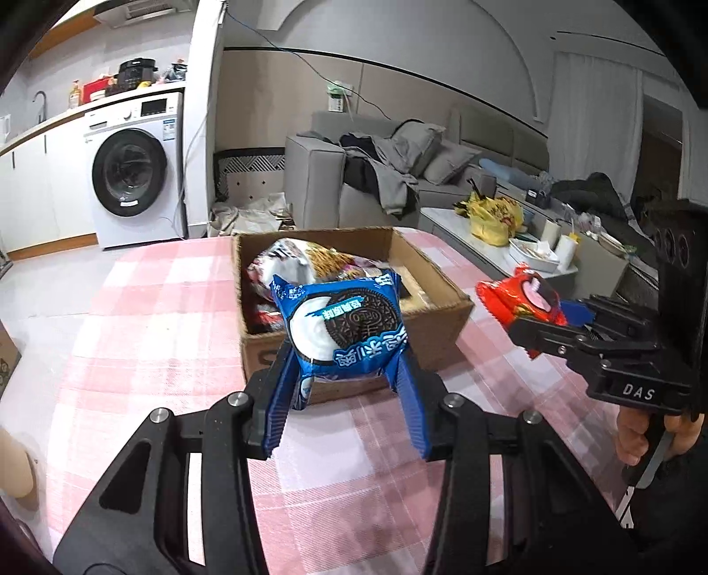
Input: Check whether the distance from the camera to point (486, 230) is below 0.5 metres. Yes or no?
Output: no
Input: Identify the one closer to the camera: point (141, 256) or point (426, 111). Reply in plain English.
Output: Point (141, 256), it seems.
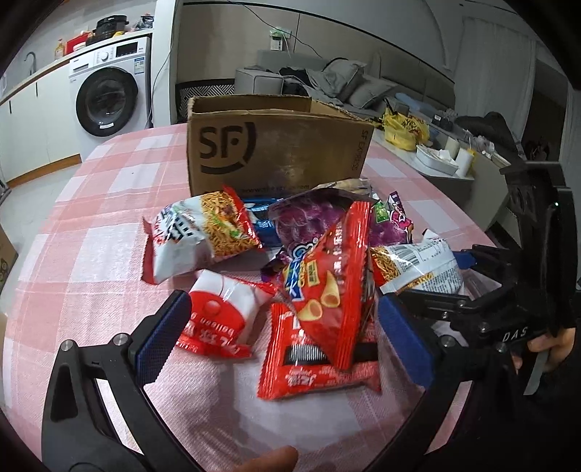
Input: Check whether the distance from the camera to point (295, 314) is below 0.09 metres. Yes or no?
Output: no
Input: Identify the one closer to the camera: point (433, 164) or point (226, 64). Reply in plain English.
Output: Point (433, 164), it seems.
